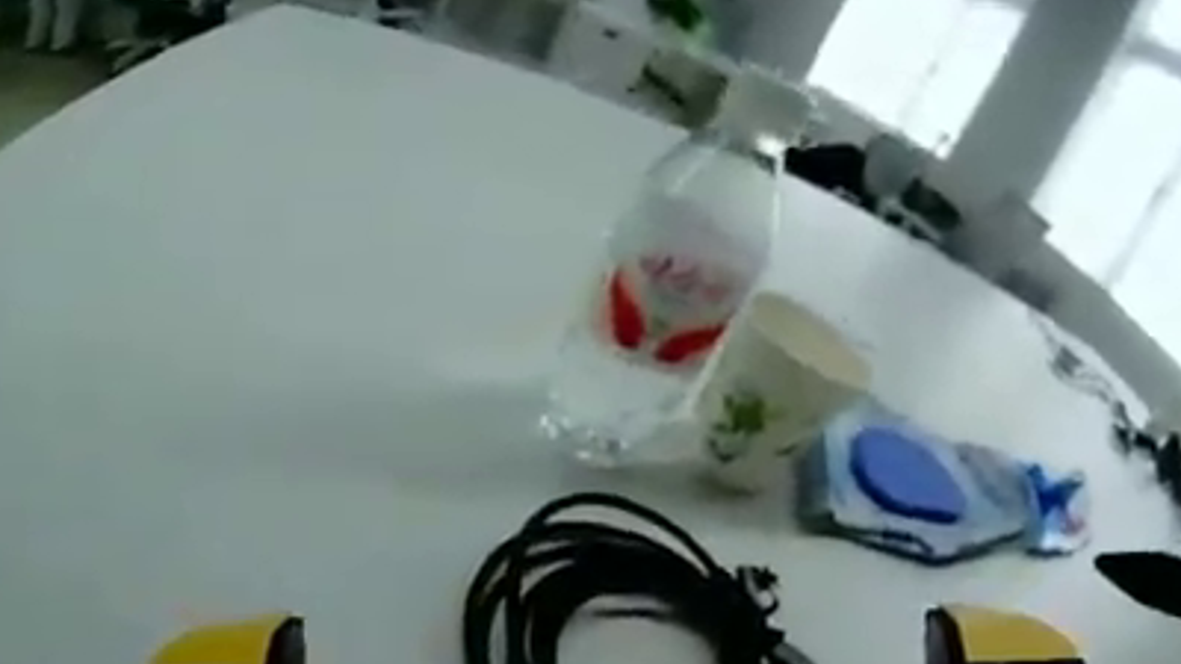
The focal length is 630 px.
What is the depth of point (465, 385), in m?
0.284
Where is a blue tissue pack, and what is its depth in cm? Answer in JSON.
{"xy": [904, 491], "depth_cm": 34.1}
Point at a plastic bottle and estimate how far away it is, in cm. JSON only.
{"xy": [689, 249], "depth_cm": 21.4}
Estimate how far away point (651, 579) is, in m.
0.220
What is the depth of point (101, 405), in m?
0.181
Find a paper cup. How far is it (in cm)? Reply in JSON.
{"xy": [786, 367], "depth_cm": 25.7}
